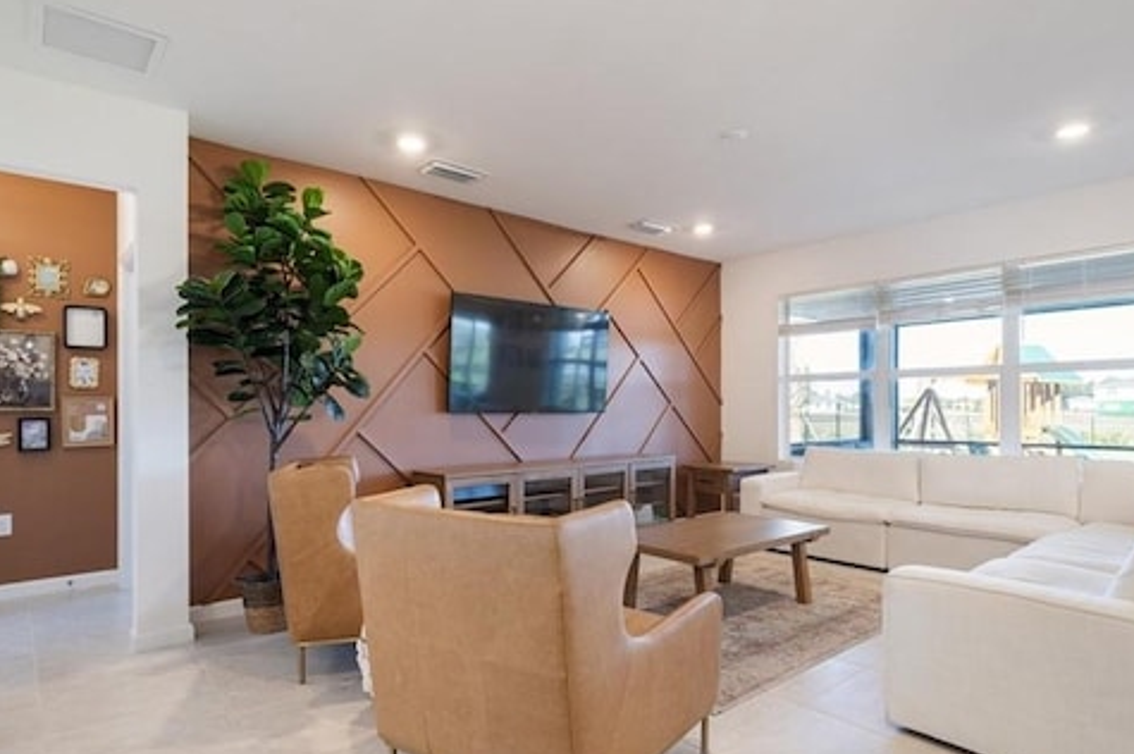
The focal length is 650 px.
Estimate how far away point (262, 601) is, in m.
3.301
